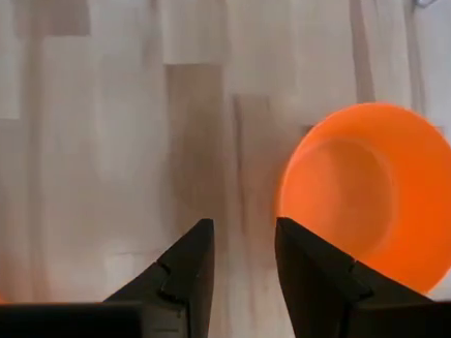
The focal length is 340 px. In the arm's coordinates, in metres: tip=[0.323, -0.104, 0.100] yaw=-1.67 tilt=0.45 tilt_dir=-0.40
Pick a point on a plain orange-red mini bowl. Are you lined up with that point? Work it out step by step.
Plain orange-red mini bowl: at (373, 188)
Spot straight below the gripper: (207, 215)
Error right in the picture: about 0.120 m
Error up in the picture: about 0.019 m
Picture right, in the arm's axes = (cos(yaw), sin(yaw)) = (cos(-1.67), sin(-1.67)) = (-0.099, -0.995)
Picture up, in the arm's axes = (-sin(yaw), cos(yaw)) = (0.995, -0.099)
Move = error right * picture right + error up * picture up = 0.120 * (-0.099, -0.995) + 0.019 * (0.995, -0.099) = (0.007, -0.121) m
New position = tip + move = (0.323, -0.104) + (0.007, -0.121) = (0.330, -0.225) m
Distance to move = sqrt(0.007^2 + (-0.121)^2) = 0.121 m
Lined up (within 0.02 m)? 0.121 >= 0.02, so no
